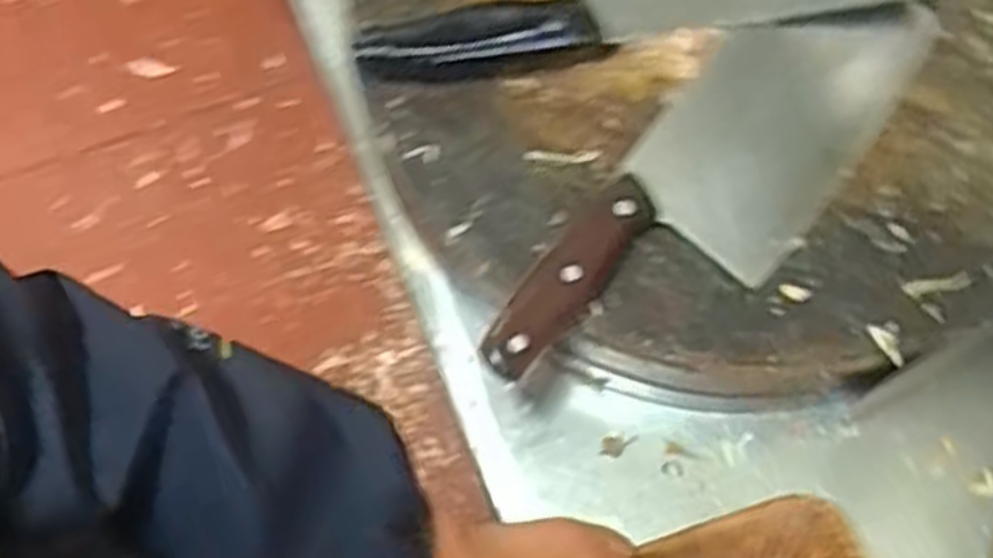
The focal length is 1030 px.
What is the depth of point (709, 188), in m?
0.505
